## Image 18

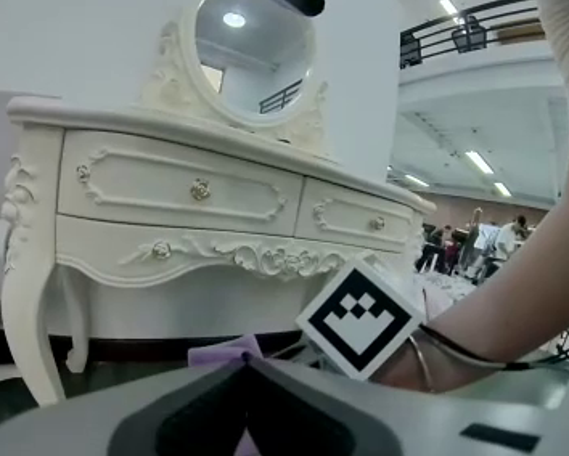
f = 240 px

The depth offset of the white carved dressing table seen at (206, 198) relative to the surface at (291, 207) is -116 millimetres.
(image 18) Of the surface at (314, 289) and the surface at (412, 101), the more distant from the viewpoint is the surface at (412, 101).
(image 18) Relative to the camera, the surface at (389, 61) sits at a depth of 1112 millimetres.
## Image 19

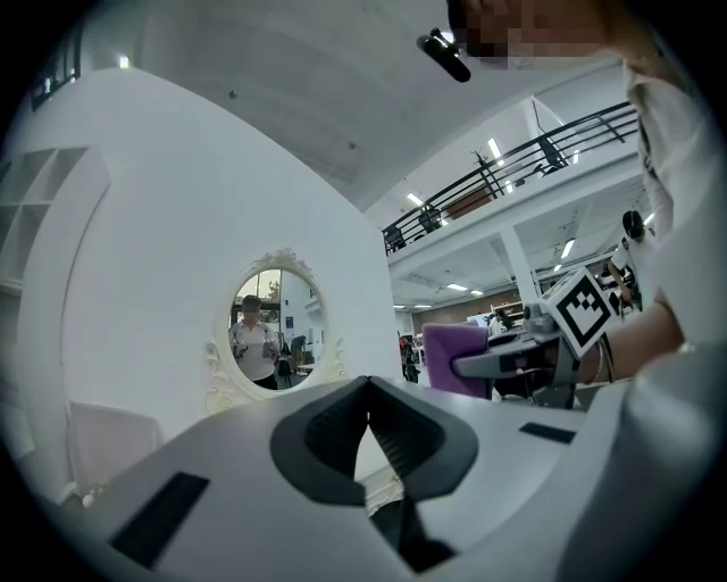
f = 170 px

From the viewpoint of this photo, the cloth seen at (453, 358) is 185 millimetres away.
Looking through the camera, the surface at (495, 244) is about 2638 millimetres away.
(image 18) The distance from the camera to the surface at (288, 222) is 455 millimetres.
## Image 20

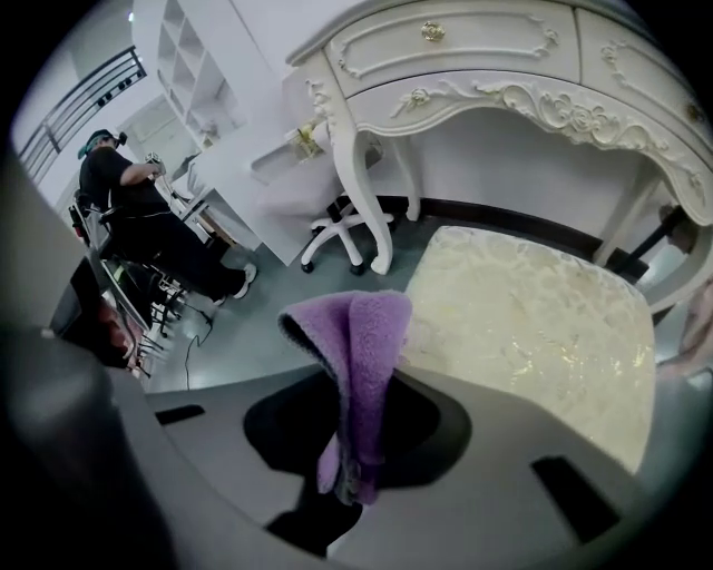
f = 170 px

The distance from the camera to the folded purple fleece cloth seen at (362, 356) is 74 millimetres.
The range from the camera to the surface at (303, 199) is 458 millimetres.
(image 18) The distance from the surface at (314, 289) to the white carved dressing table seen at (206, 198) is 805 millimetres.
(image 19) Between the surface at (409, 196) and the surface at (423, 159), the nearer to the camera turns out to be the surface at (423, 159).
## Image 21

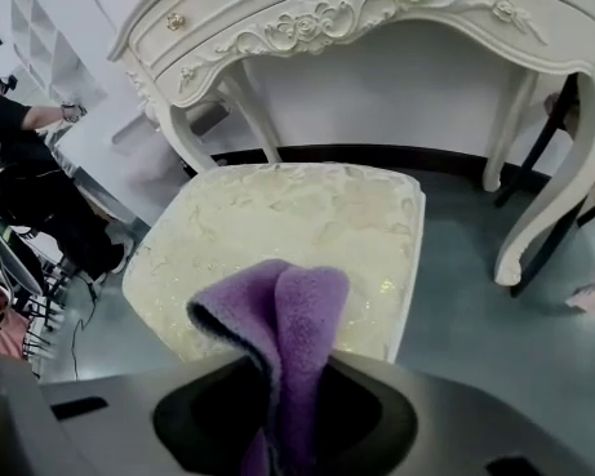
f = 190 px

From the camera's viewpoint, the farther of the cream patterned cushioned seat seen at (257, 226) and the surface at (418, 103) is the surface at (418, 103).
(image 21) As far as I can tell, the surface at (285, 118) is 778 millimetres from the camera.
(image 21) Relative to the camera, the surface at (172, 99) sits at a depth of 363 millimetres.
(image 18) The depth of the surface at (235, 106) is 722 millimetres.
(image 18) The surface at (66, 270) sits 487 millimetres from the camera.
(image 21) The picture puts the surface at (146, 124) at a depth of 797 millimetres.
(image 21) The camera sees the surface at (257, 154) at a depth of 999 millimetres.
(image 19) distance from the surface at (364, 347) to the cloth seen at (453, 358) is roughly 818 millimetres
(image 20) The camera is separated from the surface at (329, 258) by 896 millimetres.
